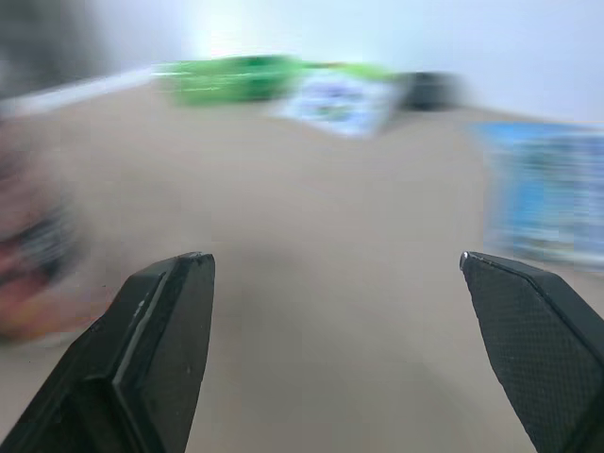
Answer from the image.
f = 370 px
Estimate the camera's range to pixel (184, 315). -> 7.3 cm.
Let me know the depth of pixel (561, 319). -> 6.4 cm.
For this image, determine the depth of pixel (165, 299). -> 6.7 cm.
